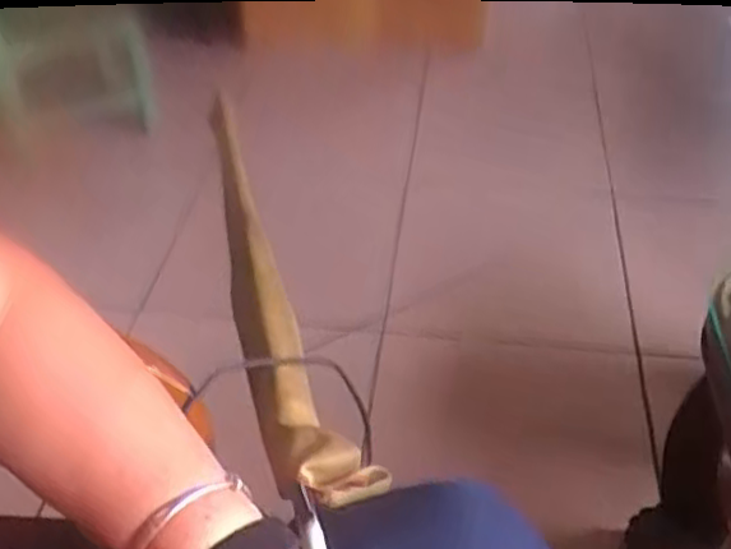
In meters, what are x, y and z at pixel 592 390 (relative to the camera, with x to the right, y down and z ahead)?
(0.356, 0.181, 1.263)

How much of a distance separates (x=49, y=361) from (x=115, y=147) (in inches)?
48.95

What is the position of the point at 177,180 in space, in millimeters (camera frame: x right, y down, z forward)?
(-319, -160, 1394)

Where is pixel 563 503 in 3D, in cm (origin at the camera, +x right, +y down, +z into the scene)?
(34.7, 40.2, 141.6)

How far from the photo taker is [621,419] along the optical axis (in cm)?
125.2

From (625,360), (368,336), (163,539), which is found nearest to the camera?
(163,539)

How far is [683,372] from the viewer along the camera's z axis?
4.388ft

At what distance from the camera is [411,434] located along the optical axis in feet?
5.051

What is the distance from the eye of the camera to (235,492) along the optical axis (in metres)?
0.386

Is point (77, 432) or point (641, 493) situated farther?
point (641, 493)

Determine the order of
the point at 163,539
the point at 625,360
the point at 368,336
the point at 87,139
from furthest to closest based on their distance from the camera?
the point at 87,139, the point at 368,336, the point at 625,360, the point at 163,539

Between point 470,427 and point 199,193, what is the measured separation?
0.627 metres

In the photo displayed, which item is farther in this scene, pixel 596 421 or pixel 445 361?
pixel 445 361

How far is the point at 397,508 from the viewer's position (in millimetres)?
491

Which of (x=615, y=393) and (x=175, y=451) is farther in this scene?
(x=615, y=393)

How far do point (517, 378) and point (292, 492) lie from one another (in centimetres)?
89.4

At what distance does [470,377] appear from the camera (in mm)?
1423

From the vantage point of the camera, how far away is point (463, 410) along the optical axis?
1.453 meters

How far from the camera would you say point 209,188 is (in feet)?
4.316

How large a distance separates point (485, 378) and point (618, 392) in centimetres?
24.4

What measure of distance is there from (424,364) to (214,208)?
474 mm

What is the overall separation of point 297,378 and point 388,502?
5.82 inches

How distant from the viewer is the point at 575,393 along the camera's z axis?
1.293 meters
